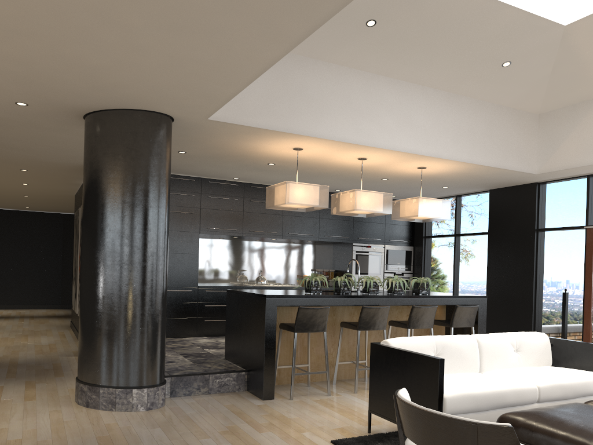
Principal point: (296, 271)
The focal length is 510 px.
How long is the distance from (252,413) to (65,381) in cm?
242

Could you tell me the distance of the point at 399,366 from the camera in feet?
12.8

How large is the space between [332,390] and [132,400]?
7.09ft

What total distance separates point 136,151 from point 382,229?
5869 mm

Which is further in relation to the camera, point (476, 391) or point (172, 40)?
point (476, 391)

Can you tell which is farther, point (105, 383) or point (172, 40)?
point (105, 383)

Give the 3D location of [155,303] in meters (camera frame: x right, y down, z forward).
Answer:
(-1.30, 0.30, 4.72)

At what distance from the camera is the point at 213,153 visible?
6.31m

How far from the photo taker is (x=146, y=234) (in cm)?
466

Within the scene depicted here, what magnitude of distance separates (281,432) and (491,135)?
4.71m

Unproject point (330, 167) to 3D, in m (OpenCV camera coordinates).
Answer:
(0.47, -1.42, 6.94)

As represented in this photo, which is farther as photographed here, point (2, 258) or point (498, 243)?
point (2, 258)

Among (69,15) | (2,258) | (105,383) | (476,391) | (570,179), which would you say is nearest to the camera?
(69,15)

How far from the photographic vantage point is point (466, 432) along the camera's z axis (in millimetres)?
2344

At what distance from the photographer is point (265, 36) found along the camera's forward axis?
3.10 meters

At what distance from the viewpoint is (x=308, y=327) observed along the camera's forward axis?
532 centimetres

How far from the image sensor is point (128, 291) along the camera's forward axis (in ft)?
15.2

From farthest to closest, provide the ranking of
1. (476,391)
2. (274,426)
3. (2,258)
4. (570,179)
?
(2,258) > (570,179) > (274,426) > (476,391)

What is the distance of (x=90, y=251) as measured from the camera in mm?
4738

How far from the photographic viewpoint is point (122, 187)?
463 centimetres

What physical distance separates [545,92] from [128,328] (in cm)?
574

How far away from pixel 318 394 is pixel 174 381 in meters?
1.52

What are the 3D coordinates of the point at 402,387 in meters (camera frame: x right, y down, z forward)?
(0.80, 0.87, 3.86)
